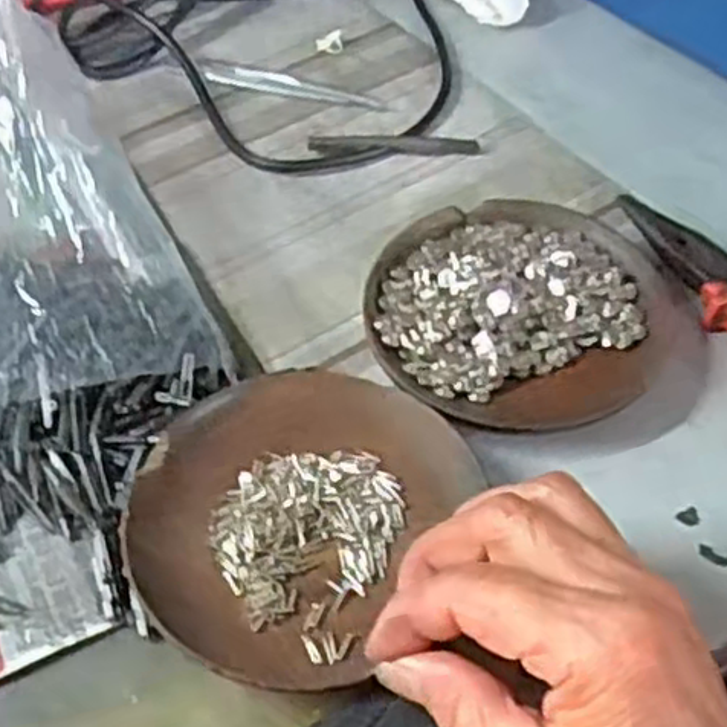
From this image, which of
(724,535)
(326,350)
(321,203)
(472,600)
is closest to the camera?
(472,600)

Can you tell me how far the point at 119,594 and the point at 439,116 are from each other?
28.1cm

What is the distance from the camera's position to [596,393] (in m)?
0.357

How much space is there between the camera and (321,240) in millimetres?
419

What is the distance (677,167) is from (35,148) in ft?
0.922

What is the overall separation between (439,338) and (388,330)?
0.020m

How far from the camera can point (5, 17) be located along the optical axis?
0.387 meters

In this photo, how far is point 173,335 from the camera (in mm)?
372

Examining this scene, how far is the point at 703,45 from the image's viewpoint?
495mm

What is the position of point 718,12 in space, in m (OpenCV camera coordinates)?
(0.176, -0.174, 0.480)

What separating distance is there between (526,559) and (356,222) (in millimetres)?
209

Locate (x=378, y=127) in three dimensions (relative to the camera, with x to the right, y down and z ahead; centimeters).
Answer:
(0.7, -11.5, 47.0)

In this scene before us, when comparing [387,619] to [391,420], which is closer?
[387,619]

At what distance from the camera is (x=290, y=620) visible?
0.967ft

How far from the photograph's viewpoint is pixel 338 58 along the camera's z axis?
1.664 ft

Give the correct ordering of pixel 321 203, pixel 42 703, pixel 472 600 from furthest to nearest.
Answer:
pixel 321 203 → pixel 42 703 → pixel 472 600

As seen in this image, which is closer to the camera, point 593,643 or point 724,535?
point 593,643

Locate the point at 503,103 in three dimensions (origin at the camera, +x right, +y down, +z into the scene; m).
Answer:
(0.069, -0.129, 0.479)

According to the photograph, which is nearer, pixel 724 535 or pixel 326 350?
pixel 724 535

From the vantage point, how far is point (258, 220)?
0.429 meters

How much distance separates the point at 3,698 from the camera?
29.2 centimetres

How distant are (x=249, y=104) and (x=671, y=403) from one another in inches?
10.08

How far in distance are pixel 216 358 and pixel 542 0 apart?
0.996 ft
